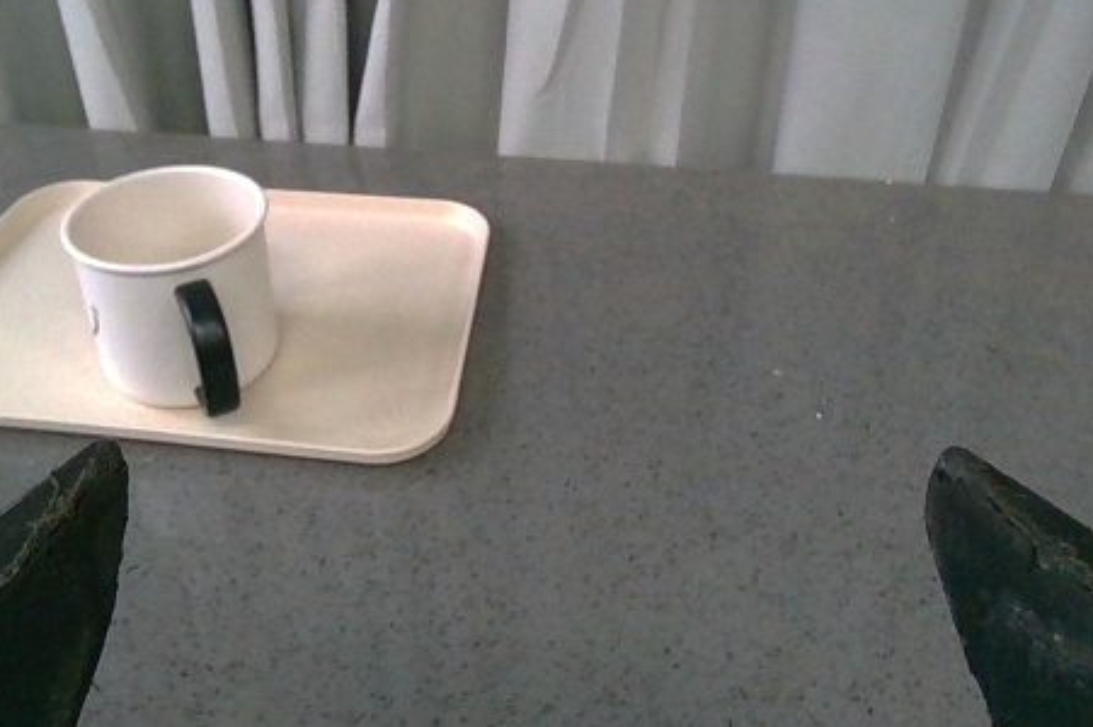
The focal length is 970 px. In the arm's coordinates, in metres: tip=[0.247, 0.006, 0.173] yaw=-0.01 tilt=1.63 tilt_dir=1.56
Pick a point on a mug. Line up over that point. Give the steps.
Mug: at (149, 323)
Spot straight below the gripper: below the picture
Error right in the picture ≈ -0.147 m
Error up in the picture ≈ 0.292 m
Picture right, in the arm's axes = (cos(yaw), sin(yaw)) = (cos(-0.01), sin(-0.01)) = (1.000, -0.010)
Picture up, in the arm's axes = (-sin(yaw), cos(yaw)) = (0.010, 1.000)
Move = error right · picture right + error up · picture up = -0.147 · (1.000, -0.010) + 0.292 · (0.010, 1.000) = (-0.144, 0.293) m
New position = tip + move = (0.247, 0.006) + (-0.144, 0.293) = (0.103, 0.299) m
Distance to move = √((-0.144)² + 0.293²) = 0.326 m
Lined up before the move (within 0.02 m)? 0.326 ≥ 0.02, so no
